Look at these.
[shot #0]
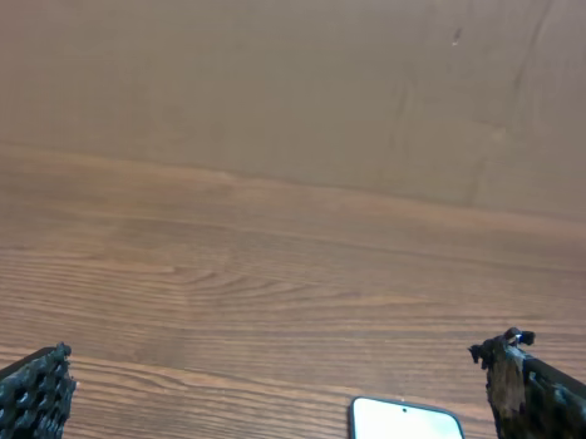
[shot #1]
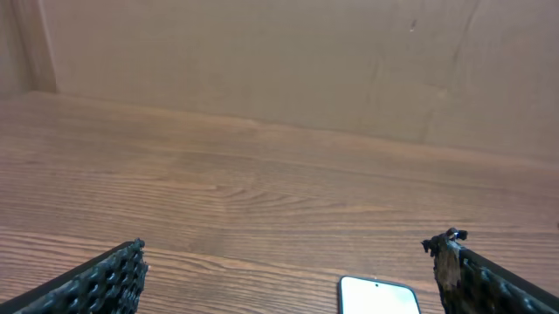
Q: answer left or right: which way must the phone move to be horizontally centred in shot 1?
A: left
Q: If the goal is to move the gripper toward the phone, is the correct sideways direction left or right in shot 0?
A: right
